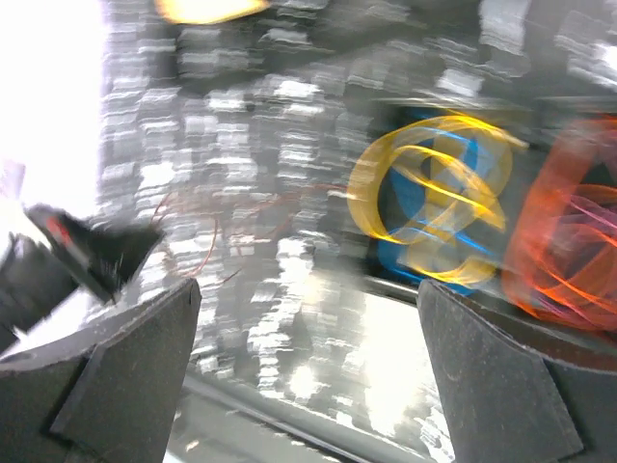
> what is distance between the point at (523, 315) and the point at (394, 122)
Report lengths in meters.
Roughly 0.222 meters in a straight line.
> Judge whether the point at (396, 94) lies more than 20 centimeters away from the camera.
Yes.
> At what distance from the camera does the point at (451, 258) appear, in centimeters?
35.6 centimeters from the camera.
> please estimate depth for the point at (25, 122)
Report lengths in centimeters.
The depth is 71.3 centimeters.
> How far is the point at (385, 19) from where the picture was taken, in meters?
0.404 meters from the camera.
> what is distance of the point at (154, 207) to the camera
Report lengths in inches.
Maybe 25.7 inches.
